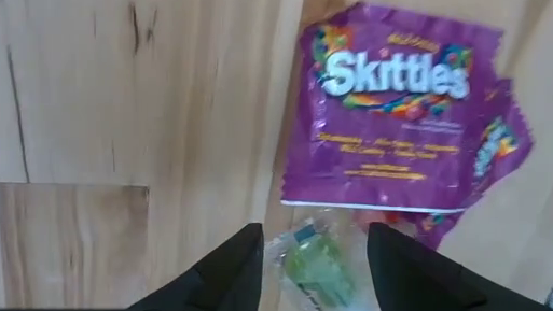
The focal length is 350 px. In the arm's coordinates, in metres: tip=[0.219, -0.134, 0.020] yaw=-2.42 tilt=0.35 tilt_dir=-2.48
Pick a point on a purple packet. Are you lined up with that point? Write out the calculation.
Purple packet: pixel (397, 74)
Spot straight below the gripper: (294, 210)
Gap right in the picture ≈ 0.040 m
Gap up in the picture ≈ 0.047 m
Picture right, in the arm's axes = (cos(yaw), sin(yaw)) = (cos(-2.42), sin(-2.42)) = (-0.751, -0.661)
Picture up, in the arm's axes = (-sin(yaw), cos(yaw)) = (0.661, -0.751)
Move = gap right × picture right + gap up × picture up = 0.040 × (-0.751, -0.661) + 0.047 × (0.661, -0.751) = (0.001, -0.062) m
Goal = tip + move = (0.219, -0.134) + (0.001, -0.062) = (0.220, -0.196) m
Length of the move = √(0.001² + (-0.062)²) = 0.062 m
Lined up (within 0.02 m)? 0.062 ≥ 0.02, so no
